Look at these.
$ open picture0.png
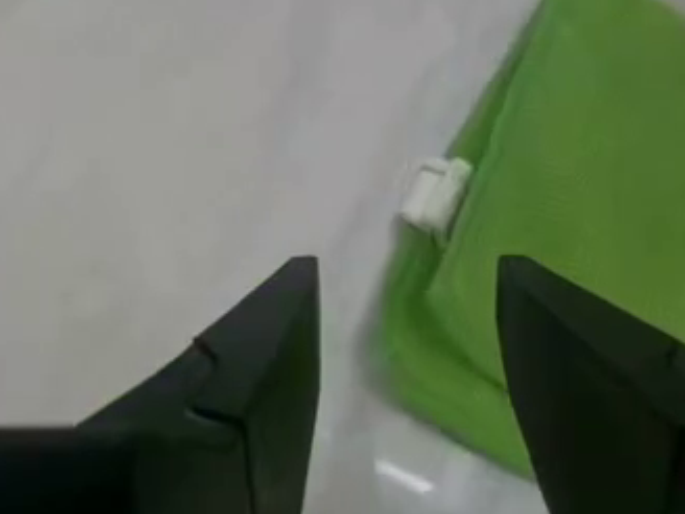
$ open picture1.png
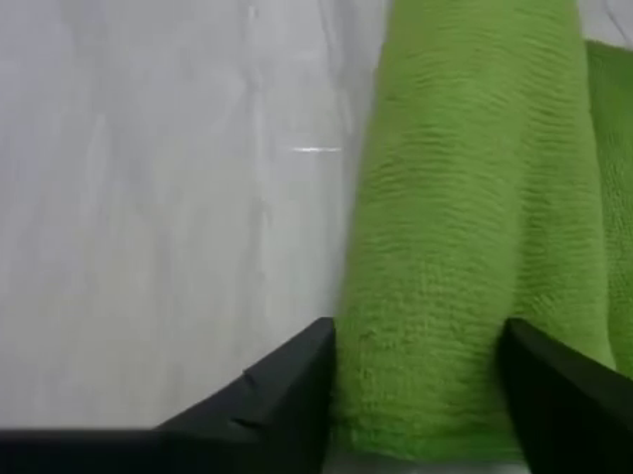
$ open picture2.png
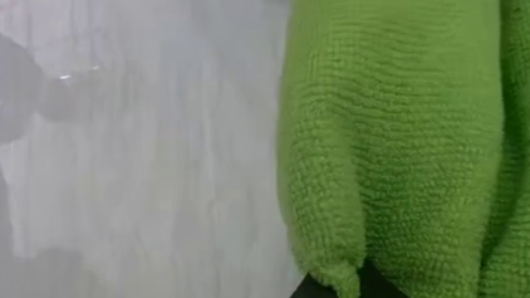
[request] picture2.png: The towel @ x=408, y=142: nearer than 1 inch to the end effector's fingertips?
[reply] nope
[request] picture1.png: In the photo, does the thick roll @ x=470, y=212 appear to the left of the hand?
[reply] nope
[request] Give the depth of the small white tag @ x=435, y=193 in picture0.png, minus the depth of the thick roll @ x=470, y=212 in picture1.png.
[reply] 3.0 inches
